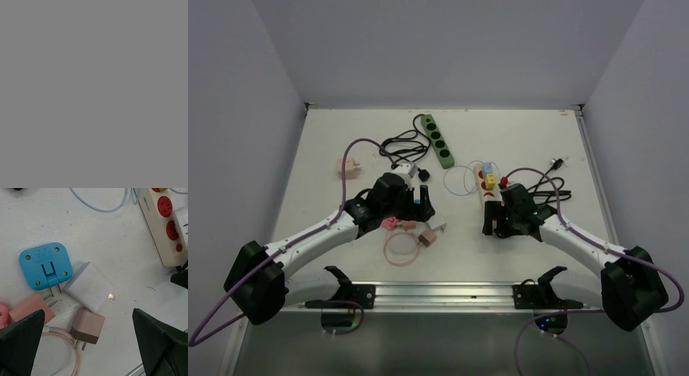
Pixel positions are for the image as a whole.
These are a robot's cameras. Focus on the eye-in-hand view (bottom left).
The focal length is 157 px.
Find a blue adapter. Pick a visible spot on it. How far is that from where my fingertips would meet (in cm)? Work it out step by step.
Where the fingertips would meet: at (88, 311), depth: about 14.8 cm
Blue adapter: at (45, 265), depth: about 21.1 cm
Ahead = object depth - fingertip depth = 21.1 - 14.8 = 6.3 cm
Right of the fingertips: about -6.2 cm
Down from the fingertips: about -5.2 cm
Straight-line distance = sqrt(ahead^2 + right^2 + down^2) = sqrt(6.3^2 + (-6.2)^2 + (-5.2)^2) = 10.3 cm
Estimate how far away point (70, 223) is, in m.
0.237
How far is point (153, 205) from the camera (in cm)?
27.0
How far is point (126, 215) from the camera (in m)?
0.278
